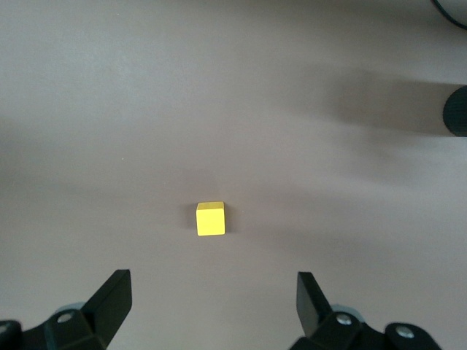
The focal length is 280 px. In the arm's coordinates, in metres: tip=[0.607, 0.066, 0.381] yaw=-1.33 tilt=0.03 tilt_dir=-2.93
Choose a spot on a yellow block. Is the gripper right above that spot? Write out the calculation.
Yellow block: at (209, 211)
Where the gripper would land: (227, 177)
Gap right in the picture ≈ -0.032 m
Gap up in the picture ≈ -0.054 m
Picture right, in the arm's axes = (cos(yaw), sin(yaw)) = (cos(-1.33), sin(-1.33)) = (0.238, -0.971)
Picture up, in the arm's axes = (-sin(yaw), cos(yaw)) = (0.971, 0.238)
Move = gap right × picture right + gap up × picture up = -0.032 × (0.238, -0.971) + (-0.054) × (0.971, 0.238) = (-0.060, 0.018) m
New position = tip + move = (0.607, 0.066) + (-0.060, 0.018) = (0.547, 0.084) m
Distance to move = √((-0.060)² + 0.018²) = 0.063 m
Lined up (within 0.02 m)? 0.063 ≥ 0.02, so no
